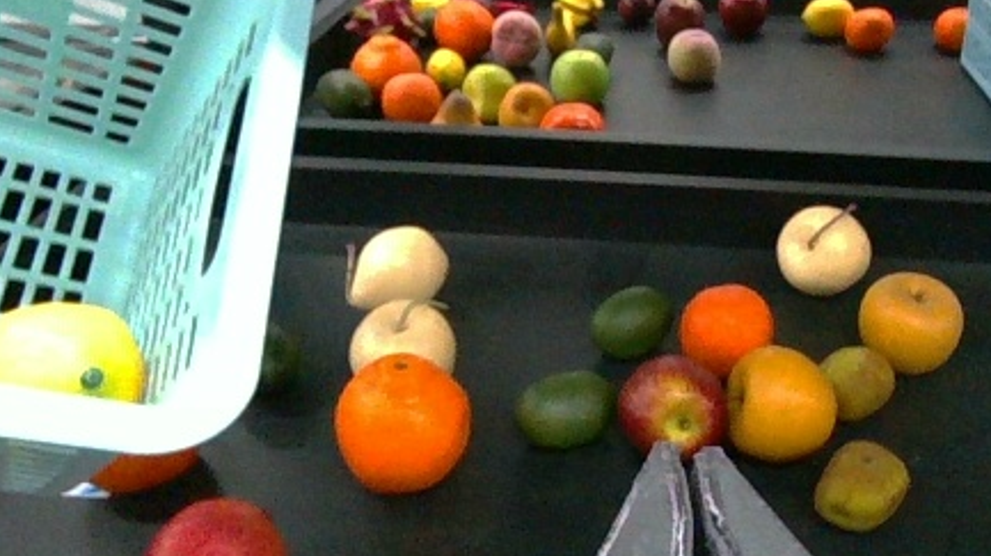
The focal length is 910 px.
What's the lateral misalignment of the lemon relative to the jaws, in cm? left by 23.7 cm
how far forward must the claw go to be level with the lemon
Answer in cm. 23.4 cm
